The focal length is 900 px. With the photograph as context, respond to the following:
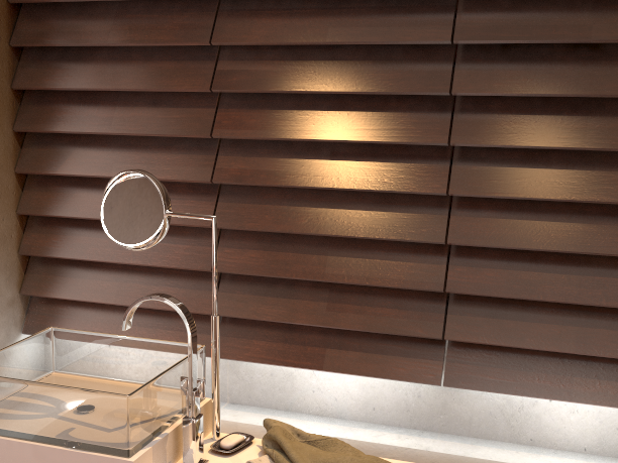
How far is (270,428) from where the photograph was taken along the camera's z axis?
6.36ft

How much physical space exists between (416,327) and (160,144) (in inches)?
52.7

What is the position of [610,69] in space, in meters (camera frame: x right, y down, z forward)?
(1.07, -0.58, 3.18)

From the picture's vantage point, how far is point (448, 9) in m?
3.34

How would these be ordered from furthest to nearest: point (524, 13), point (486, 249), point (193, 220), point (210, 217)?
point (193, 220), point (486, 249), point (524, 13), point (210, 217)

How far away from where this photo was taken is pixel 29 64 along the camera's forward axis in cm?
397

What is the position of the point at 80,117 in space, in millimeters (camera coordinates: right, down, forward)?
(-1006, -502, 3900)

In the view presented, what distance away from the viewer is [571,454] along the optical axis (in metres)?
3.57

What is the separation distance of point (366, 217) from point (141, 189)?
1661 millimetres

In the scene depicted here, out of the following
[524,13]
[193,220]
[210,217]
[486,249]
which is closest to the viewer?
[210,217]

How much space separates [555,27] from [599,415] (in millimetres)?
1500

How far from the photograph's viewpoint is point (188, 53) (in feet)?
12.3

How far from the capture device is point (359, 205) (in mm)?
3585

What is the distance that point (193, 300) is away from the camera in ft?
12.7

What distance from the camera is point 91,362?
2.10m

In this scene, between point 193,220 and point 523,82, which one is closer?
point 523,82

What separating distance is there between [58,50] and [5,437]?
2.52 metres

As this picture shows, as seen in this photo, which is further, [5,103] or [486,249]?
[5,103]

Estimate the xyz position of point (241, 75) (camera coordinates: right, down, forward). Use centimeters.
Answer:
(-27, -64, 362)

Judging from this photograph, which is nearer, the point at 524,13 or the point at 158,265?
the point at 524,13

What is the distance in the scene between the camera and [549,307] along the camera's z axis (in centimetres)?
343

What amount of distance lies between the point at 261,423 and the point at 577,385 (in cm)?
131

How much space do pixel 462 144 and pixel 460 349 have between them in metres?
0.82
